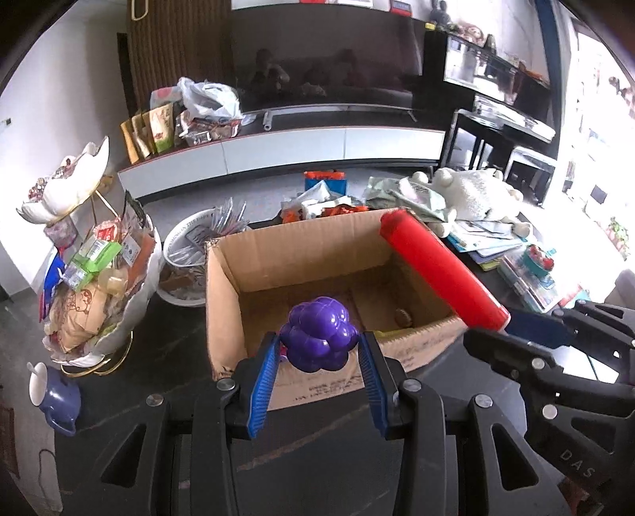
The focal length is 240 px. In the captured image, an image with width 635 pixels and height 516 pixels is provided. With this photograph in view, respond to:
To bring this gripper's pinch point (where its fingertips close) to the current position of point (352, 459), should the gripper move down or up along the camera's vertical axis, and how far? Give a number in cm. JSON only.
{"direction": "down", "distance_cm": 17.7}

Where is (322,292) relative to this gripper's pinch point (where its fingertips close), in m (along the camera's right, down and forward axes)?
(0.007, -0.011, 0.214)

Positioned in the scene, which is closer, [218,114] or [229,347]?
[229,347]

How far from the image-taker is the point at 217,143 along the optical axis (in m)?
1.032

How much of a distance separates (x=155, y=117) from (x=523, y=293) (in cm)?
161.9

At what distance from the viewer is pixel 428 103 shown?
123.0 centimetres

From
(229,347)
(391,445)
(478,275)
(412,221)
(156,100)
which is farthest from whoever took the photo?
(156,100)

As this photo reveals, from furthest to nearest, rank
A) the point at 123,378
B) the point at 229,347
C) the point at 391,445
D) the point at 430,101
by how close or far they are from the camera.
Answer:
the point at 430,101 → the point at 123,378 → the point at 391,445 → the point at 229,347

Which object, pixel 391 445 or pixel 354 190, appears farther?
pixel 354 190

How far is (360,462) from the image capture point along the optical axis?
22.0 cm

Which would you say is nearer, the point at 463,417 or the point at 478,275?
the point at 463,417

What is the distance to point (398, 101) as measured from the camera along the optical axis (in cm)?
127.2

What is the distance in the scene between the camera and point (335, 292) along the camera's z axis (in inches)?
13.93

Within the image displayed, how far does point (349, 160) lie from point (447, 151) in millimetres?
682

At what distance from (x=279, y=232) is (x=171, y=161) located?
120.6 centimetres

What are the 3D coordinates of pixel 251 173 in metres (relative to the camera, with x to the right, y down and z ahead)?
(-0.362, -0.558, 1.218)

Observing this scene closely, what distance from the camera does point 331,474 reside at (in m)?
0.211

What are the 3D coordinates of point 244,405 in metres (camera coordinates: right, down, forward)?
(-0.024, 0.043, 0.070)

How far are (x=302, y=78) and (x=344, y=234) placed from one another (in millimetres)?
1368

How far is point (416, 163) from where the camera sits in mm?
1325

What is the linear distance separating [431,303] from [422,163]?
1.407m

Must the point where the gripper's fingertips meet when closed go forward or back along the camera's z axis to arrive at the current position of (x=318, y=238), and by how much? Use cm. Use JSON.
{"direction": "forward", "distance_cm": 13.0}

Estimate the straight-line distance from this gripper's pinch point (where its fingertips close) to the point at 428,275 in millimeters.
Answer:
73

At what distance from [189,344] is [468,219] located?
57.6 centimetres

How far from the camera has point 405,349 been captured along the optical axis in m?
0.182

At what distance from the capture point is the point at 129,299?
218 mm

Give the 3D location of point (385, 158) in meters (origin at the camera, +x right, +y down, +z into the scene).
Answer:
(0.397, -0.690, 1.292)
